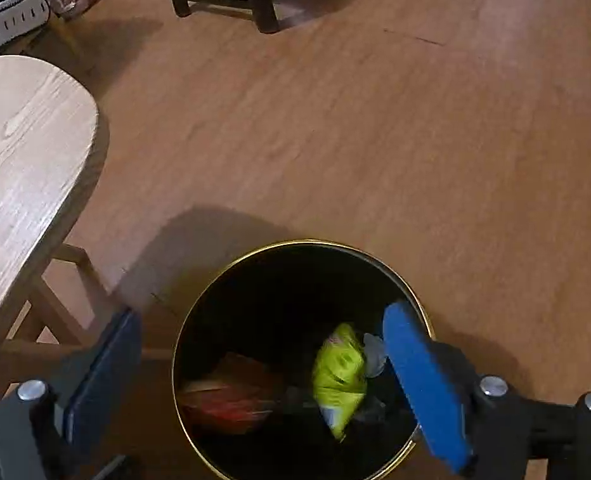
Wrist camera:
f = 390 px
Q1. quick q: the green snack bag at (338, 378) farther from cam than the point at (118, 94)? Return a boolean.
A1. False

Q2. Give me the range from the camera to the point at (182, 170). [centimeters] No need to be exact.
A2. About 80 centimeters.

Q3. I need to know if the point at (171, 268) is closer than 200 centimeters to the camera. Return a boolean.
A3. True

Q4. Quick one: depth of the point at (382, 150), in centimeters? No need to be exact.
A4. About 71 centimeters.

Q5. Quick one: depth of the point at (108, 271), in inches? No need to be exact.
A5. About 29 inches.

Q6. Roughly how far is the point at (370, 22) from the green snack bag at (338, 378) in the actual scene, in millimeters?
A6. About 889 millimeters.

